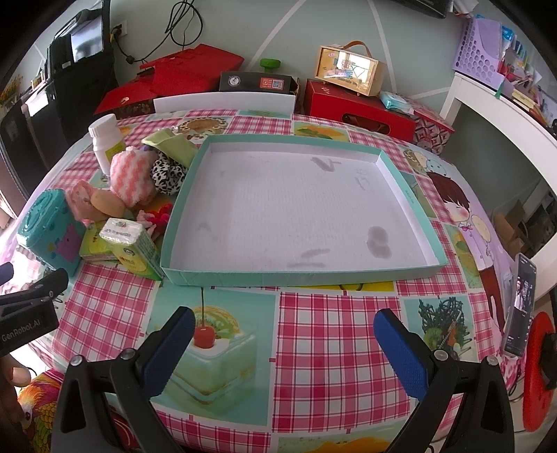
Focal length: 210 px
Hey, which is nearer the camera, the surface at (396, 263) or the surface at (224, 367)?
The surface at (224, 367).

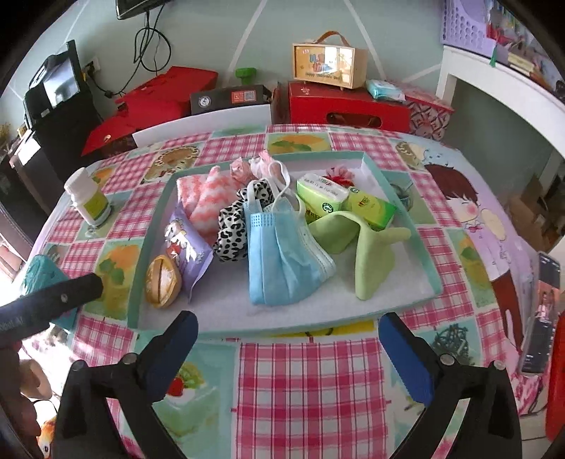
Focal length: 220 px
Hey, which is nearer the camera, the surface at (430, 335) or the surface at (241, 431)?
The surface at (241, 431).

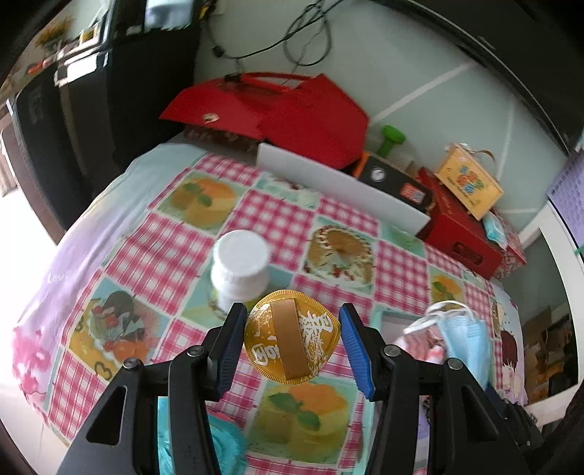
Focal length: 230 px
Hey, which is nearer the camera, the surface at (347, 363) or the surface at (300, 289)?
The surface at (347, 363).

